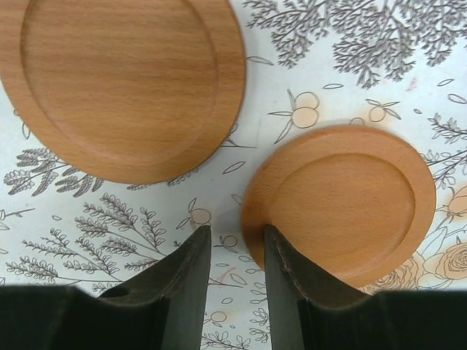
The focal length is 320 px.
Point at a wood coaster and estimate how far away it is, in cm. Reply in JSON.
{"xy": [125, 81], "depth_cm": 11.9}
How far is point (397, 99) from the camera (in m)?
0.130
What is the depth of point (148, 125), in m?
0.127
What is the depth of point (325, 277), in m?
0.087
